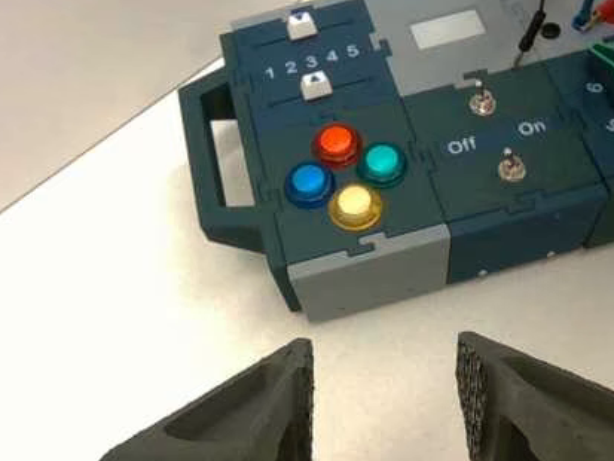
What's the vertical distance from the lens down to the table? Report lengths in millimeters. It's 432 millimetres up.
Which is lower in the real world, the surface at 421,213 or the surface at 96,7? It's the surface at 421,213.
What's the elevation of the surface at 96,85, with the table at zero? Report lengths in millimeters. Its height is 54 millimetres.
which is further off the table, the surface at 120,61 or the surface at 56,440 The surface at 120,61 is higher.
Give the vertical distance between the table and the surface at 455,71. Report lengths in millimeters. Its height is 85 millimetres.
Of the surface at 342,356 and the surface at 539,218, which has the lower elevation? The surface at 342,356 is lower.
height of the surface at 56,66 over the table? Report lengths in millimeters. Its height is 87 millimetres.
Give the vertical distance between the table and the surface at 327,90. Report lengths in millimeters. Its height is 91 millimetres.
